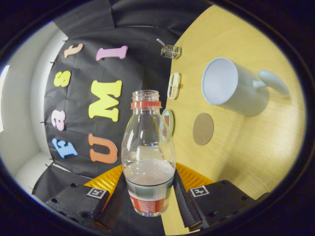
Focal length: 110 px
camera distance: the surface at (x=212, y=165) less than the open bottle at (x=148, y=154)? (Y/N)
N
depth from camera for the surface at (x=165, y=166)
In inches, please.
Looks like 3.8 in.
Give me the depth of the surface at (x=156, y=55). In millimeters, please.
About 719 mm.
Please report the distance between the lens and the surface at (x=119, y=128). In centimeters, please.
The depth is 80.2 cm.
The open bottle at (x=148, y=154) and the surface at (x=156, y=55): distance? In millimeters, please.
Straight line: 871 mm.
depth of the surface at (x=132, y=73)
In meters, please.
That's 0.736 m.
